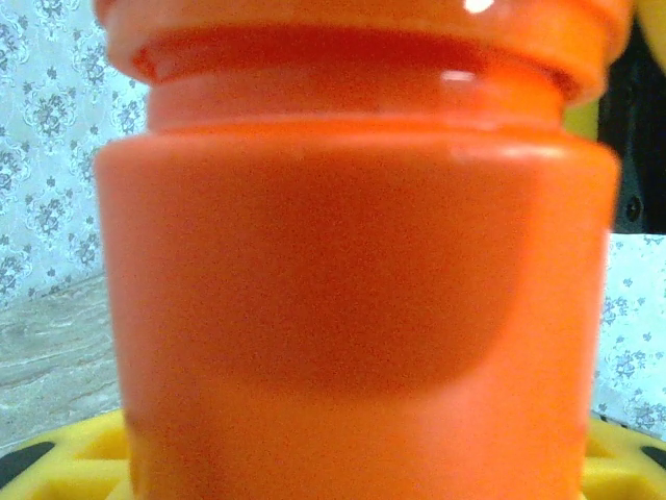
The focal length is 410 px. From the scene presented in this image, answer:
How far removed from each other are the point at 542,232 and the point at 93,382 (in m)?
0.496

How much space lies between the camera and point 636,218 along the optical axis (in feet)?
0.338

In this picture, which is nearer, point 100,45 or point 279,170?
point 279,170

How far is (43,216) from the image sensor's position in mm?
515

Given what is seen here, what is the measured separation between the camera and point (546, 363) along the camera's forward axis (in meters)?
0.048

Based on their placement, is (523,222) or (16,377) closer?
(523,222)

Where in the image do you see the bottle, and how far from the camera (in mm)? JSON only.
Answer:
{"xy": [354, 313], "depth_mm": 42}

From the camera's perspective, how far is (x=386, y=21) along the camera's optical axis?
4.1 cm

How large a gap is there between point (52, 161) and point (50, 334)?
212 millimetres

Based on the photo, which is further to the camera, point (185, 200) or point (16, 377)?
point (16, 377)

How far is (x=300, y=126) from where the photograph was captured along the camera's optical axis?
1.65 inches

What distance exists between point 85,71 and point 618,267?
74.2cm

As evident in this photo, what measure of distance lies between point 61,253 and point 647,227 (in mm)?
651

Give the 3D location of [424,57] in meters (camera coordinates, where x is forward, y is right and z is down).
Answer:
(0.043, 0.009, -0.020)

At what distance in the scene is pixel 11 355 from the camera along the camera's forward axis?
43.0cm

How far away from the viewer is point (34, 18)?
1.412 feet

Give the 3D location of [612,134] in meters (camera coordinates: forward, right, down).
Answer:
(0.101, 0.068, -0.029)

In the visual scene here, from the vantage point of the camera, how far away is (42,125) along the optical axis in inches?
18.69
